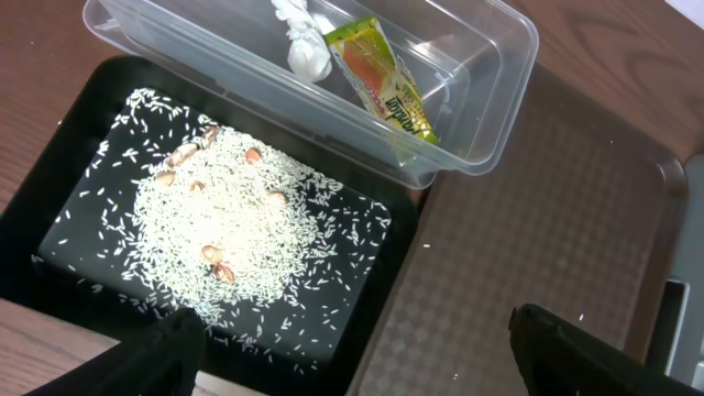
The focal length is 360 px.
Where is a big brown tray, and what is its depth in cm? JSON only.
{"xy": [528, 221], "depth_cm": 37.5}
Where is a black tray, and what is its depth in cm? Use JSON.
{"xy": [66, 209], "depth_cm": 27.1}
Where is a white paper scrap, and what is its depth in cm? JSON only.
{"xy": [303, 45], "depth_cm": 29.7}
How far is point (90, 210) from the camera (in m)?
0.28
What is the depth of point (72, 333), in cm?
26.9
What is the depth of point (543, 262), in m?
0.38
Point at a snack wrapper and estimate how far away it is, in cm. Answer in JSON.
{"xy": [385, 81], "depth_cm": 32.7}
